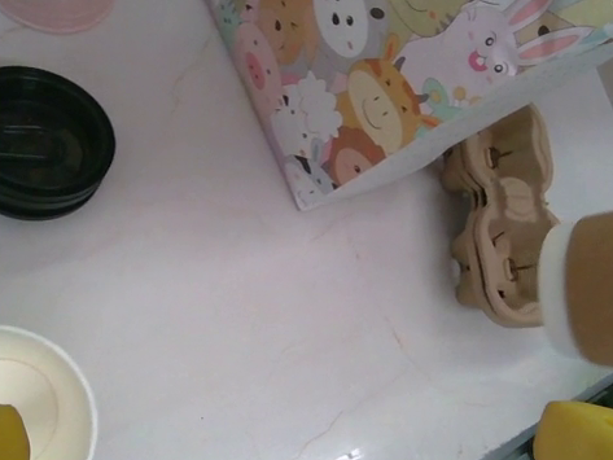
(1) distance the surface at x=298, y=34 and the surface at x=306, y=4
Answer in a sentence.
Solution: Between the surface at x=298, y=34 and the surface at x=306, y=4, the distance is 20 millimeters.
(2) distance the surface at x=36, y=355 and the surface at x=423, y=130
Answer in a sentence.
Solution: Between the surface at x=36, y=355 and the surface at x=423, y=130, the distance is 221 millimeters.
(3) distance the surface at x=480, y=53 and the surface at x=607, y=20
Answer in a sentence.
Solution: Between the surface at x=480, y=53 and the surface at x=607, y=20, the distance is 52 millimeters.
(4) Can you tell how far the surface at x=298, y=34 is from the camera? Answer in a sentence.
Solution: In this image, the depth of the surface at x=298, y=34 is roughly 330 millimeters.
